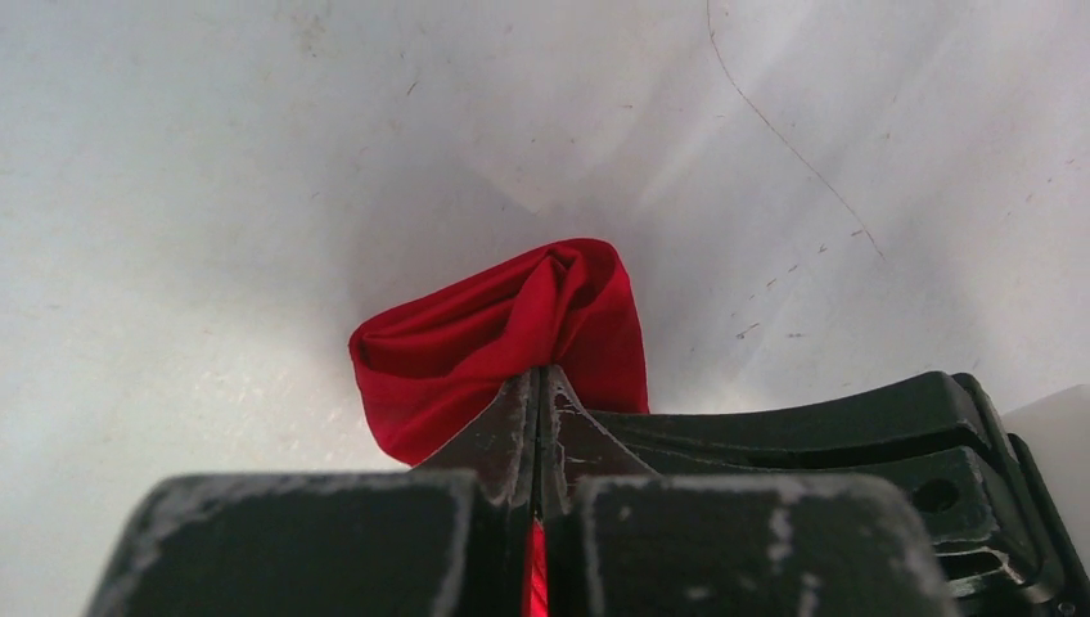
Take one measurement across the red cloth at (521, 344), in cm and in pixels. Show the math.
Physical size: about 8.0 cm
Edges: (357, 382), (636, 319)
Size in pixels = sqrt((636 - 357)^2 + (382 - 319)^2) = 286 px
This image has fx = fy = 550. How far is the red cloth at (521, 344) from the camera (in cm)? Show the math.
Depth = focal length * physical size / size in pixels = 550 * 8.0 / 286 = 15.4 cm
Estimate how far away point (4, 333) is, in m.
0.110
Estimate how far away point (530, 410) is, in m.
0.107
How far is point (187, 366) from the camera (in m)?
0.128
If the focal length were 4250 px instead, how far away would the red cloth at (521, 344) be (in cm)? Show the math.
Depth = focal length * physical size / size in pixels = 4250 * 8.0 / 286 = 118.9 cm
